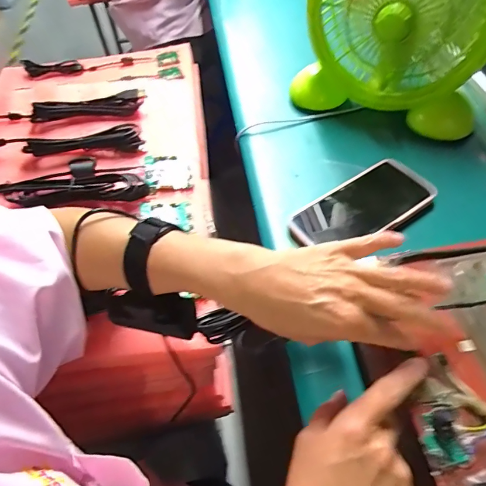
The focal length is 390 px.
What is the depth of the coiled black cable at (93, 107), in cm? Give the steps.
Endpoints: (30, 116), (143, 101)
Real span ~ 15.7 cm
Span in the image = sqrt((143 - 30)**2 + (116 - 101)**2) = 114 px
Depth = focal length * real span / span in the image = 390 * 15.7 / 114 = 53.7 cm
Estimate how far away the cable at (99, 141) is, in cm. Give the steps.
Endpoints: (24, 146), (144, 141)
Real span ~ 15.5 cm
Span in the image = sqrt((144 - 24)**2 + (146 - 141)**2) = 120 px
Depth = focal length * real span / span in the image = 390 * 15.5 / 120 = 50.4 cm
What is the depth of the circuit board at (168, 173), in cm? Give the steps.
Endpoints: (144, 175), (192, 176)
Real span ~ 6.2 cm
Span in the image = sqrt((192 - 144)**2 + (176 - 175)**2) = 48 px
Depth = focal length * real span / span in the image = 390 * 6.2 / 48 = 50.4 cm
